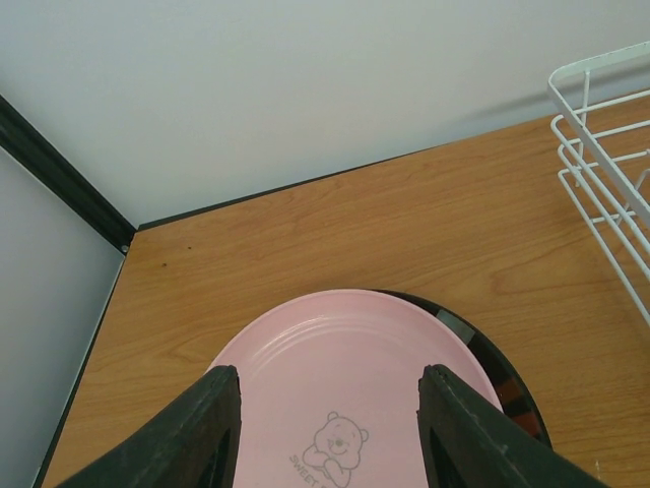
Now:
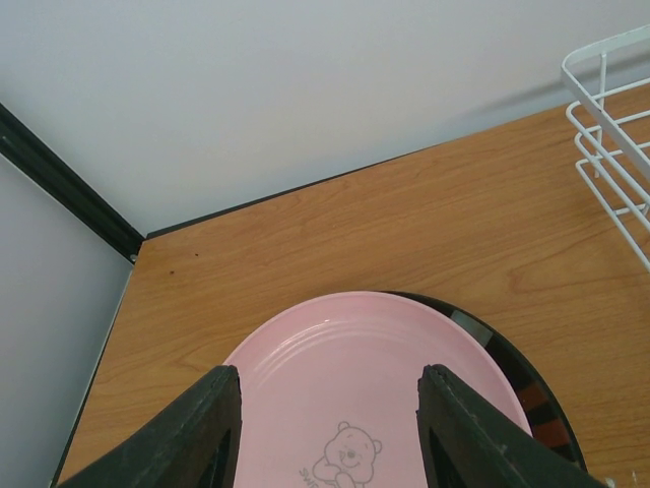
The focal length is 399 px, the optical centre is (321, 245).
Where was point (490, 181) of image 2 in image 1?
[477, 186]
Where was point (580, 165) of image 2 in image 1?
[562, 174]
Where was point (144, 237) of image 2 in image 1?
[136, 228]
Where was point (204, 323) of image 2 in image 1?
[197, 315]
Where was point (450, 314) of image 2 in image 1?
[436, 313]
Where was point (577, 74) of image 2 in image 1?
[563, 87]
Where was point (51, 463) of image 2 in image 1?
[40, 449]
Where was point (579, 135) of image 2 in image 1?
[562, 147]
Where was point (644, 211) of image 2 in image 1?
[617, 221]
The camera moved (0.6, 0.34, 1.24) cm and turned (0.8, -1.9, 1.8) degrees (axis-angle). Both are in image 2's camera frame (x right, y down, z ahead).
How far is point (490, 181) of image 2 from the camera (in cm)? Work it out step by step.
Match in image 1: (477, 186)
Lens distortion: small
With the camera's turn undone = (477, 186) rotated by (-0.8, 1.9, -1.8) degrees = (490, 186)
Shift in y = 186 - 181 = 5 px, too small to triangulate
Estimated depth ≈ 38.9 cm
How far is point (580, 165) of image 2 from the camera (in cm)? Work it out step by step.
Match in image 1: (562, 174)
Lens distortion: small
With the camera's turn undone = (562, 174) rotated by (-0.8, 1.9, -1.8) degrees = (577, 170)
Shift in y = 170 - 165 = 5 px, too small to triangulate
Estimated depth ≈ 34.7 cm
